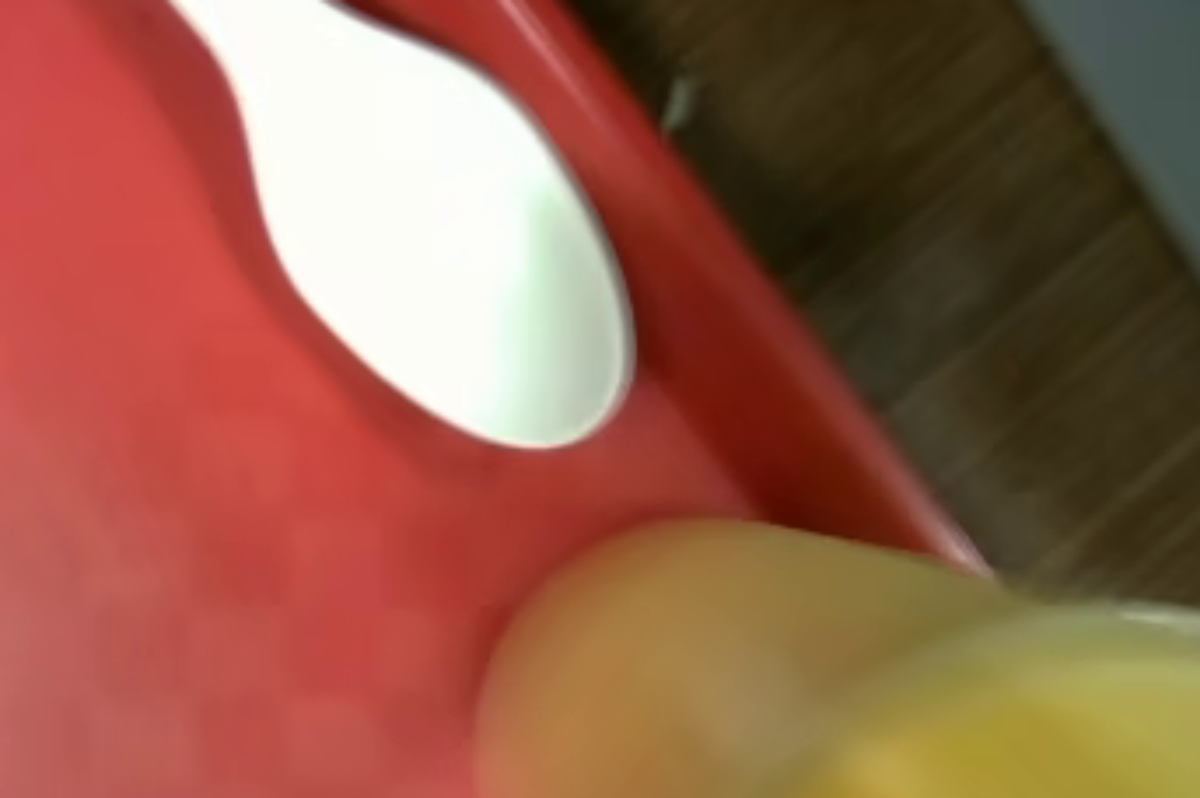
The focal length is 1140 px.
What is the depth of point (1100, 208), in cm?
15.8
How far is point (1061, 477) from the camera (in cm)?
16.7
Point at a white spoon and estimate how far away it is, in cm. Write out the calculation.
Position in the image: (449, 260)
Edge pixels: (271, 236), (498, 91)
Apparent size = √((498 − 271)² + (236 − 91)²) = 269 px
Physical size ≈ 3.0 cm
Distance from the camera = focal length × physical size ÷ apparent size = 1140 × 3.0 ÷ 269 = 12.7 cm
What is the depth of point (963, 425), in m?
0.162
